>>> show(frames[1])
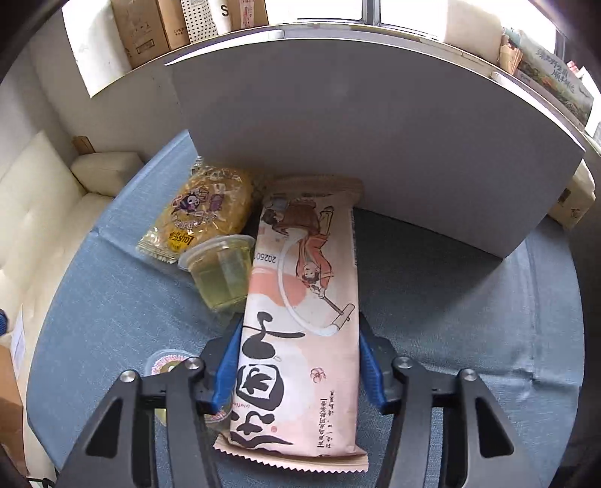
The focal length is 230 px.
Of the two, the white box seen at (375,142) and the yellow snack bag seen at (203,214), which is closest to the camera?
the white box

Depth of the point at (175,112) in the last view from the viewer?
~36.8 centimeters

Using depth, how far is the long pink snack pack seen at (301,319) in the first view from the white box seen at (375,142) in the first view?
~10.5 centimeters

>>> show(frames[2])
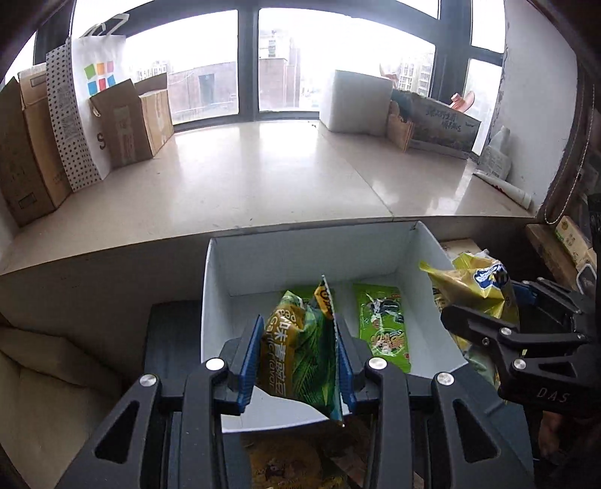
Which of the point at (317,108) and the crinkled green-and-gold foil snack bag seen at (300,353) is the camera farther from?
the point at (317,108)

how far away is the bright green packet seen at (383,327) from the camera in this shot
~30.0 centimeters

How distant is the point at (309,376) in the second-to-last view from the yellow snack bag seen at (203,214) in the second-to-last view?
~12.3 centimeters

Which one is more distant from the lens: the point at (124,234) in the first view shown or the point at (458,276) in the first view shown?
the point at (124,234) in the first view shown

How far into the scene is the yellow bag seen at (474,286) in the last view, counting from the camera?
~11.7 centimeters

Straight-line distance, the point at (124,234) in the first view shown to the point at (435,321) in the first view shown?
~26.8 centimeters

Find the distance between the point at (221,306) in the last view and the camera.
~26.4 centimeters

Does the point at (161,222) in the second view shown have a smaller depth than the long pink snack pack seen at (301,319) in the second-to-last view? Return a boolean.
false

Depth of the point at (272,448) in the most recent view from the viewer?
~18.4 centimeters

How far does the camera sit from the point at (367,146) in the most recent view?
~48.0 centimeters

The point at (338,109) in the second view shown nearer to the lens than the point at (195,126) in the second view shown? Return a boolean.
true

